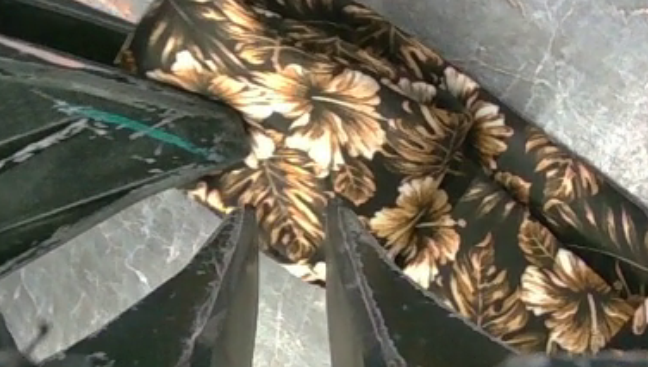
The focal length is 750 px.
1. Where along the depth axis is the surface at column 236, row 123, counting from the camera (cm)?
Somewhere near 16.4 cm.
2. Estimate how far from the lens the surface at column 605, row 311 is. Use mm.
The camera is 149 mm from the surface at column 605, row 311.
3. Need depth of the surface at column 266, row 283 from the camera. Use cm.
That's 22.7 cm.
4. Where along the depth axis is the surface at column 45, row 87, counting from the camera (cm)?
It's about 15.1 cm away.
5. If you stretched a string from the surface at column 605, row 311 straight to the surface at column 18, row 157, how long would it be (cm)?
approx 12.5 cm
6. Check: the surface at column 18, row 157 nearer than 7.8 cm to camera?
no
